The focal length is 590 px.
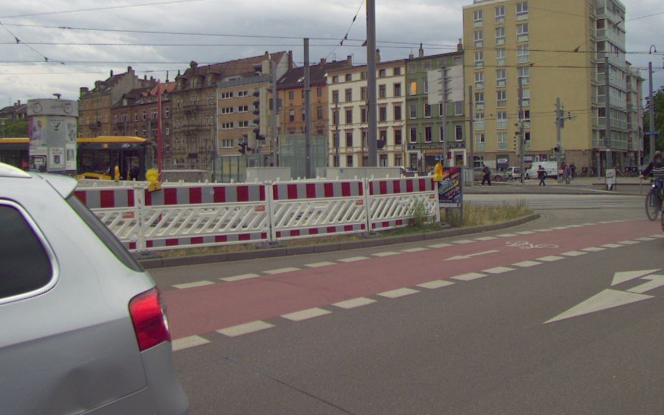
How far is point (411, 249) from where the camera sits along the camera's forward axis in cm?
991

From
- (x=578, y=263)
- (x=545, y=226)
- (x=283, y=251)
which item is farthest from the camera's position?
(x=545, y=226)

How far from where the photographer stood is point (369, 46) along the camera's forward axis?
16.0 meters

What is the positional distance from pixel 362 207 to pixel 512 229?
3060 mm

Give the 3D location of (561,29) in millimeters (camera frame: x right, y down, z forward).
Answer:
(28284, -21278, 74236)

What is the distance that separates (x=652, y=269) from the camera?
8.19 m

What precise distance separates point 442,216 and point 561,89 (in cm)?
6837

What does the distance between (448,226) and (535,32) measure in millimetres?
71081

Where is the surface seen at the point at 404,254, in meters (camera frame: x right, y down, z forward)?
(1.10, 0.68, 9.35)

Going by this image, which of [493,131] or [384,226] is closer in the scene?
[384,226]

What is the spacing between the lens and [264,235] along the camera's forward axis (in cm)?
971

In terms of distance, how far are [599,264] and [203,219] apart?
396 inches

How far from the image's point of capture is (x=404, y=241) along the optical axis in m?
10.8

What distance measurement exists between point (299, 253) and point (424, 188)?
12.2 feet

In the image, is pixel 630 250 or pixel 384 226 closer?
pixel 630 250

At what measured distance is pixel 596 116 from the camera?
2979 inches

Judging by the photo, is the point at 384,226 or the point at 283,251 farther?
the point at 384,226

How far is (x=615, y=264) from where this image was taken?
27.8 ft

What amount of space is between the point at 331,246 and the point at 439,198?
12.3 ft

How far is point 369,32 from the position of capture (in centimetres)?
1601

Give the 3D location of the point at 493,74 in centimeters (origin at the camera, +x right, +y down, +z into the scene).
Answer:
(2138, -1708, 7963)

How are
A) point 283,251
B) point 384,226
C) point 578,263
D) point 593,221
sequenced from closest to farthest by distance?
point 578,263 < point 283,251 < point 384,226 < point 593,221

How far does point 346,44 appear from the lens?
20043 millimetres
